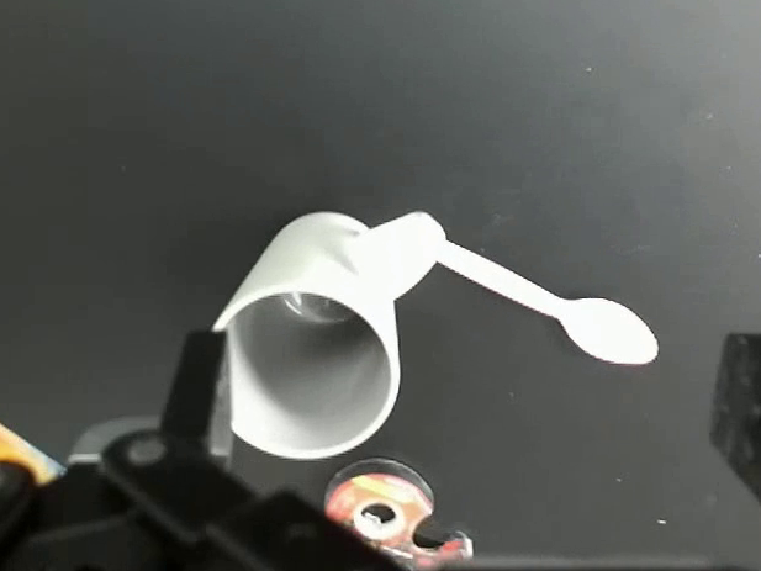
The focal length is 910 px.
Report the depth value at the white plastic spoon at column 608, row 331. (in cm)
roughly 49.6 cm
